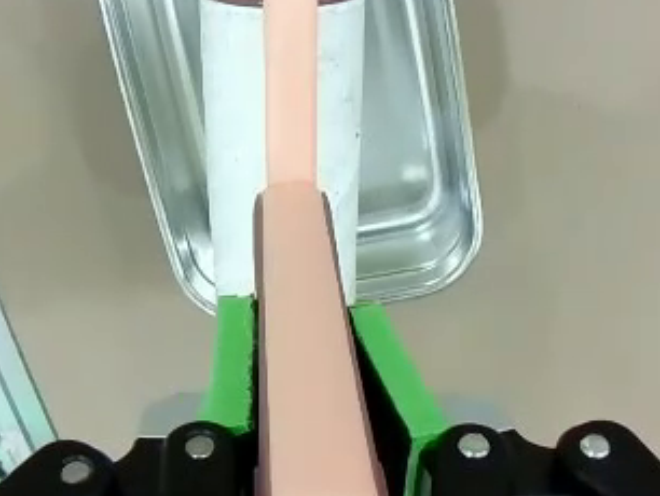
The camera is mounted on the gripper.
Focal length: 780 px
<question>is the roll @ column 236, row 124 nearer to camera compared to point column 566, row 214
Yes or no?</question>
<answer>yes</answer>
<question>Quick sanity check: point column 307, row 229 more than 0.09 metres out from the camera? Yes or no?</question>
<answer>yes</answer>
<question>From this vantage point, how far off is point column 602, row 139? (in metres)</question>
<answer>Its depth is about 0.346 metres.</answer>
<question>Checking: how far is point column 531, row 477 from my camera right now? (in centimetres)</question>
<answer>Its depth is about 10.9 centimetres.</answer>
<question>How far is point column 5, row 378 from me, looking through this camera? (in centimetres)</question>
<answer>About 59.5 centimetres from the camera.</answer>
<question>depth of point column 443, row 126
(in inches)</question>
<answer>12.7 inches.</answer>
